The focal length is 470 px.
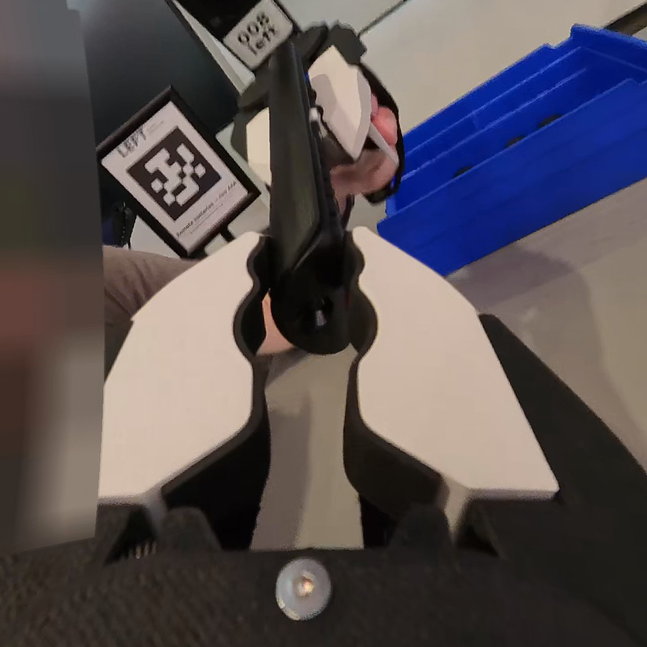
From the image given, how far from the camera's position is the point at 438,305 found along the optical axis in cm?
10.0

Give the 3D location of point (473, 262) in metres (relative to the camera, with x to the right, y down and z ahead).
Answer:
(0.161, -0.070, 0.501)

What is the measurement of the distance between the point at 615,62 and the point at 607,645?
578mm

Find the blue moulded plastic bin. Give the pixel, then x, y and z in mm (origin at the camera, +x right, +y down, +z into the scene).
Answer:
(556,151), at (210, -159, 409)

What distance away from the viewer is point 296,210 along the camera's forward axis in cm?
12.5

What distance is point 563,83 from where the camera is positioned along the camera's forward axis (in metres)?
0.54

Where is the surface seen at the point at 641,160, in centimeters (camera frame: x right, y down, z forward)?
(29.0, -15.2, 41.7)

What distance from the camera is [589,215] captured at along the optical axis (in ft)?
1.46

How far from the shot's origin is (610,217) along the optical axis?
0.42 m

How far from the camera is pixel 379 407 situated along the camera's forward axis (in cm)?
7.8

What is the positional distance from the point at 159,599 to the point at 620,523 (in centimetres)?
5.6

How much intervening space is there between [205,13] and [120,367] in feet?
0.86

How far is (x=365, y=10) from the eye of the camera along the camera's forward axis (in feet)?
8.15

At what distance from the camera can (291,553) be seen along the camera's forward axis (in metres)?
0.06
